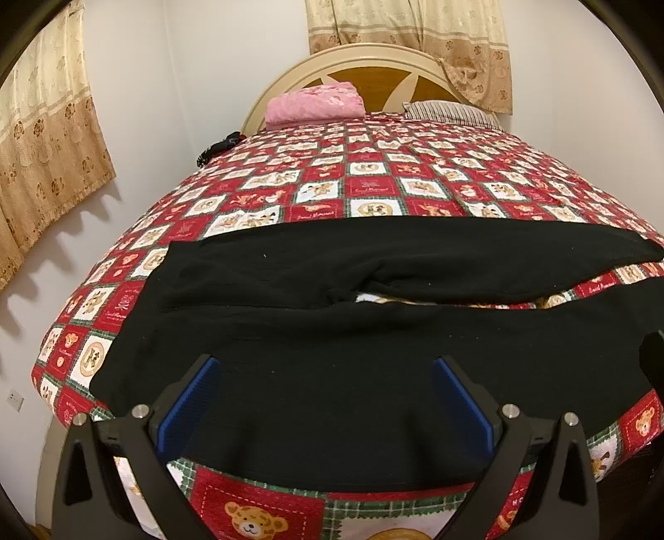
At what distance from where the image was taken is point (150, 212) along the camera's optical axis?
605mm

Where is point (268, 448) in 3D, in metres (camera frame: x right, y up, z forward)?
(-0.038, -0.112, 0.145)

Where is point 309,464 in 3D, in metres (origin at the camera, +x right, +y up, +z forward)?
(-0.010, -0.116, 0.135)

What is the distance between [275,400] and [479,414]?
0.470 ft

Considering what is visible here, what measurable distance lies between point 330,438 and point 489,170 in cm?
65.8

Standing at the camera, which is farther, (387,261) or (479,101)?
(479,101)

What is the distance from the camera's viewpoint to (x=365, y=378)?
17.7 cm

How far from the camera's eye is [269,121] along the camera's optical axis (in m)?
1.223

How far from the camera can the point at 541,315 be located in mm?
185

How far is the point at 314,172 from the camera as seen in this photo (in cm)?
51.7

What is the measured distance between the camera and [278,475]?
0.131 m

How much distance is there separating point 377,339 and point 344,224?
0.587ft

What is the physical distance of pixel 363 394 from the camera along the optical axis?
0.168 metres

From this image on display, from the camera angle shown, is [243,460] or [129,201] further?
[129,201]

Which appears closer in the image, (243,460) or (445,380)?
(445,380)

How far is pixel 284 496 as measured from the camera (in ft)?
0.395

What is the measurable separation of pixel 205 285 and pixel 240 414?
14.1 cm
